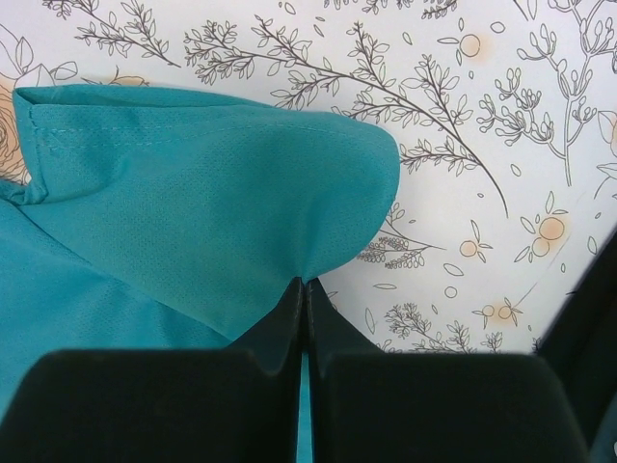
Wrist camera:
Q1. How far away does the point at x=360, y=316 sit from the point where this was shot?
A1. 18.3 cm

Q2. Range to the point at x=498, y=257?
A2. 18.2 cm

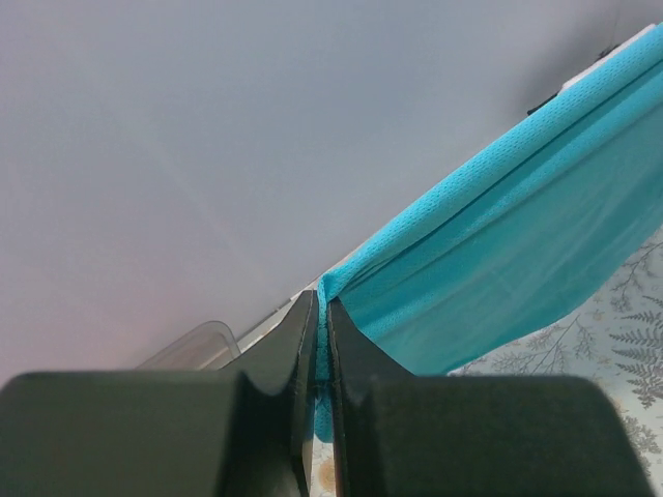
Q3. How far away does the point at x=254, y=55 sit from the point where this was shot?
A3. 43.7 cm

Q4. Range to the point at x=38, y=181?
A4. 39.3 cm

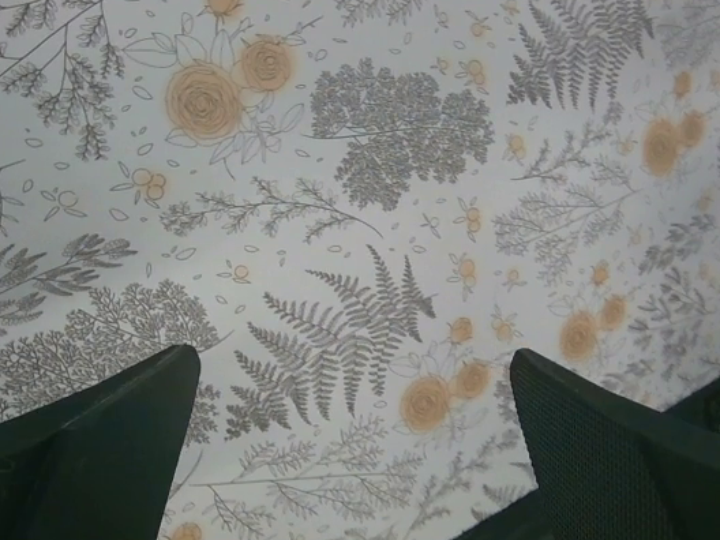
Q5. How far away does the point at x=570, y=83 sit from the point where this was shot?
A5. 39.3 cm

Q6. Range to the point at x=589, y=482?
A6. 9.7 cm

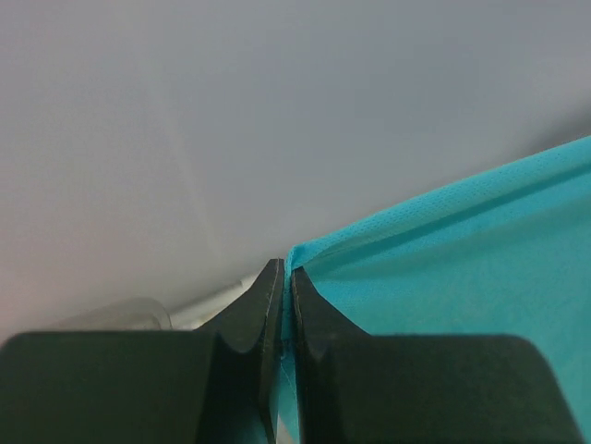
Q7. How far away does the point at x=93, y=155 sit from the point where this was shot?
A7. 28.0 cm

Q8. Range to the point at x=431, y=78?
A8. 37.9 cm

